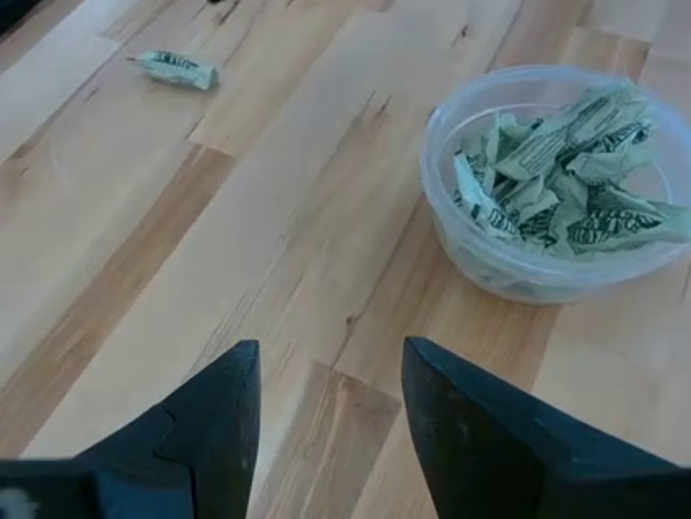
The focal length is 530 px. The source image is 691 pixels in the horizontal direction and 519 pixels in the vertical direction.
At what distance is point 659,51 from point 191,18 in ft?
0.96

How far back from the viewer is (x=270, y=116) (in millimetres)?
305

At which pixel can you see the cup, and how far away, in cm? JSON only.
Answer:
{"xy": [568, 184], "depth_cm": 21.5}

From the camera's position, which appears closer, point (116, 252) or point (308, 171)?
point (116, 252)

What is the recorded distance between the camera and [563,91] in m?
0.24

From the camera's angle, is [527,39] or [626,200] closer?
[626,200]

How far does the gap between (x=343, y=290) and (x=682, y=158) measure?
0.14 meters

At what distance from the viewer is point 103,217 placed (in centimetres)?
26.9

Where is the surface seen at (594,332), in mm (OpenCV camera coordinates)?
(104, 31, 234)

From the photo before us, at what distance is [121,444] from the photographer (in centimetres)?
6.0

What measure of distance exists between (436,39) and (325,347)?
215mm

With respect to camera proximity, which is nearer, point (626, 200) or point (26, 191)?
point (626, 200)

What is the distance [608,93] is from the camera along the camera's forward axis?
0.23m

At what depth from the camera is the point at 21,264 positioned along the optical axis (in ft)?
0.83

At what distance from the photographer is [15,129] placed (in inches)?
12.05

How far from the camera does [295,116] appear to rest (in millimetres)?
305

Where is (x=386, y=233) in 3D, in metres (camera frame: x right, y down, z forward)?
(0.019, -0.013, 0.261)

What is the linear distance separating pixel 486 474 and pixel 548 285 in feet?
0.44
